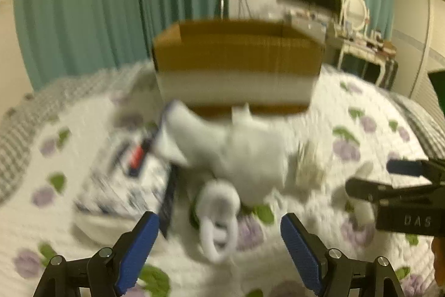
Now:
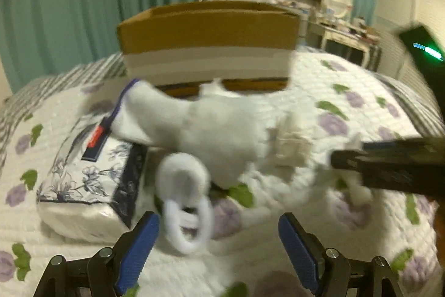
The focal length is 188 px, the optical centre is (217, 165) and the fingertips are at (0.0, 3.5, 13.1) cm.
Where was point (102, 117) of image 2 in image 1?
[141, 137]
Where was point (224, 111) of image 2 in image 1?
[256, 142]
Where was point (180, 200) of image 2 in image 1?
[214, 218]
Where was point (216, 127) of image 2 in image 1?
[248, 156]
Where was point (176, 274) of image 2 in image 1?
[204, 279]
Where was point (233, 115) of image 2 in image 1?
[263, 146]
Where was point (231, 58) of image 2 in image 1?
[259, 84]
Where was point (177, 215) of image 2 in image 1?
[211, 231]
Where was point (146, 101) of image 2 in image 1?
[187, 128]
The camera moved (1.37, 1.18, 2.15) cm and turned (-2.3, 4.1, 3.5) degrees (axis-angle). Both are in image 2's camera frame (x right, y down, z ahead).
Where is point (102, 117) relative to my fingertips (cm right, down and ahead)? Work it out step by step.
Match in image 1: (141, 137)
Lens distortion: too large to triangulate
Estimated depth ≈ 14.2 cm
Right of the camera ≈ -10.4 cm
Down from the camera ≈ -4.3 cm
From the fingertips = (right, down, depth) - fingertips = (-10.4, -4.3, 14.2) - (0.0, 3.5, 13.1) = (-10.4, -7.8, 1.1) cm
Is that point where the fingertips would close? no
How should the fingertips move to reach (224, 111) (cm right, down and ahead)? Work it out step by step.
Match in image 1: (256, 142)
Lens distortion: small
Without the rotation = (256, 142) rotated by (2.3, -4.1, -3.5) degrees = (241, 133)
Disparity in y = 133 - 111 = 22 px
Pixels from centre = 133 - 165 = -32 px
Depth = (focal length × move down - pixels from centre × move ahead) / disparity = (188 × 1.18 - (-32) × 2.15) / 22 = (221.84 - (-68.8)) / 22 = 290.64 / 22 = 13.2 cm
Right of the camera = (x - centre x) × depth / focal length = (224 - 217) × 13.2 / 188 = 0.5 cm
Down from the camera = (y - centre y) × depth / focal length = (111 - 165) × 13.2 / 188 = -3.8 cm
From the fingertips = (right, down, depth) - fingertips = (0.5, -3.8, 13.2) - (0.0, 3.5, 13.1) = (0.5, -7.3, 0.1) cm
Is that point where the fingertips would close? no
